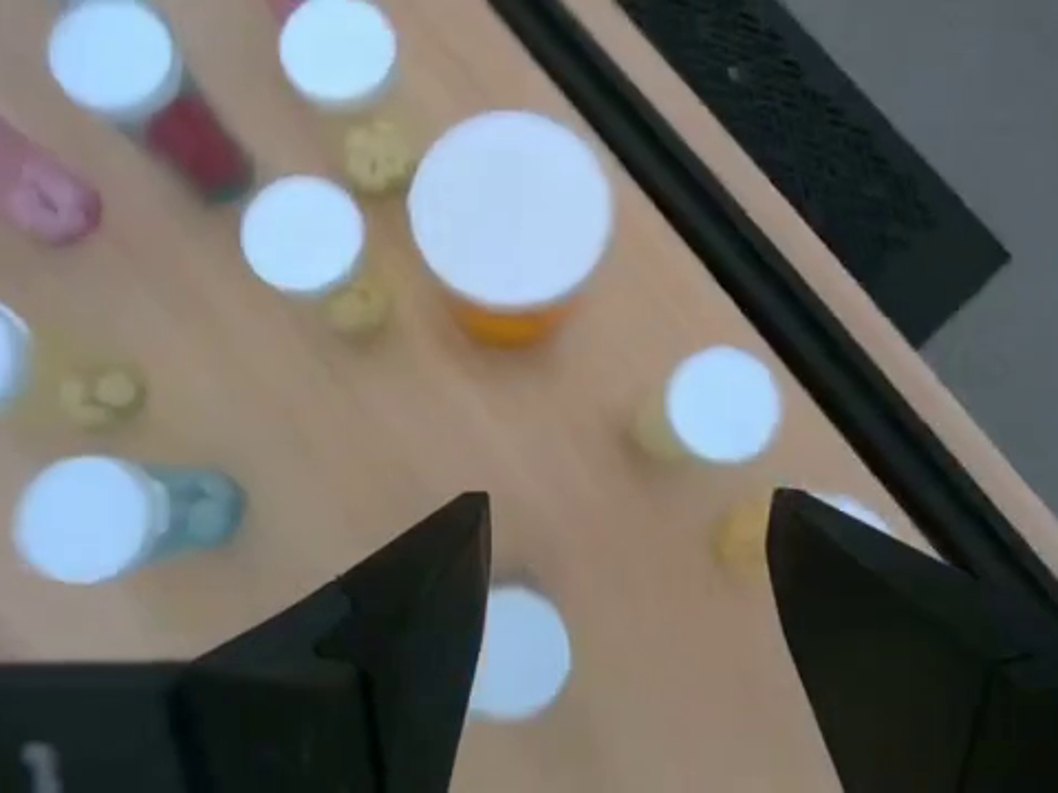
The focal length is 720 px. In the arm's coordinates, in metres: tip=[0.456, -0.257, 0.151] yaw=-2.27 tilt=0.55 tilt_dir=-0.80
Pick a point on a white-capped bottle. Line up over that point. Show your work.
White-capped bottle: pixel (512, 657)
Spot straight below the gripper: (575, 526)
Error right in the picture ≈ -0.019 m
Error up in the picture ≈ -0.027 m
Picture right, in the arm's axes = (cos(yaw), sin(yaw)) = (cos(-2.27), sin(-2.27)) = (-0.644, -0.765)
Picture up, in the arm's axes = (-sin(yaw), cos(yaw)) = (0.765, -0.644)
Move = error right · picture right + error up · picture up = -0.019 · (-0.644, -0.765) + (-0.027) · (0.765, -0.644) = (-0.008, 0.032) m
New position = tip + move = (0.456, -0.257) + (-0.008, 0.032) = (0.448, -0.225) m
Length of the move = √((-0.008)² + 0.032²) = 0.033 m
Lined up to begin with (within 0.02 m)? 0.033 ≥ 0.02, so no
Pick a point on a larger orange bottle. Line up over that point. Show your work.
Larger orange bottle: pixel (510, 210)
Spot straight below the gripper: (575, 526)
Error right in the picture ≈ -0.020 m
Error up in the picture ≈ 0.068 m
Picture right, in the arm's axes = (cos(yaw), sin(yaw)) = (cos(-2.27), sin(-2.27)) = (-0.644, -0.765)
Picture up, in the arm's axes = (-sin(yaw), cos(yaw)) = (0.765, -0.644)
Move = error right · picture right + error up · picture up = -0.020 · (-0.644, -0.765) + 0.068 · (0.765, -0.644) = (0.065, -0.028) m
New position = tip + move = (0.456, -0.257) + (0.065, -0.028) = (0.521, -0.285) m
Length of the move = √(0.065² + (-0.028)²) = 0.071 m
Lined up to begin with (within 0.02 m)? 0.071 ≥ 0.02, so no
